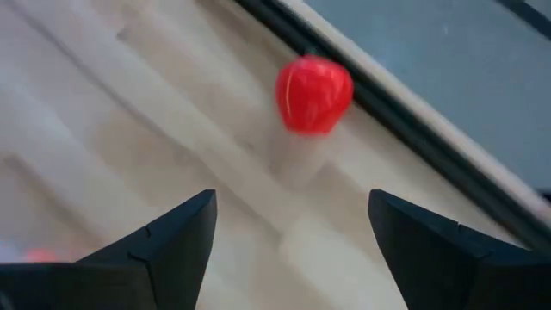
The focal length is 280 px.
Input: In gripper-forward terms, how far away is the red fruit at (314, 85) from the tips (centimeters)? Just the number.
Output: 10.8
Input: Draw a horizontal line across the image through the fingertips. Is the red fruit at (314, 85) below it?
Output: no
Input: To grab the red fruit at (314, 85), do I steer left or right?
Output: right
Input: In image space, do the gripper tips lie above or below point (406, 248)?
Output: above
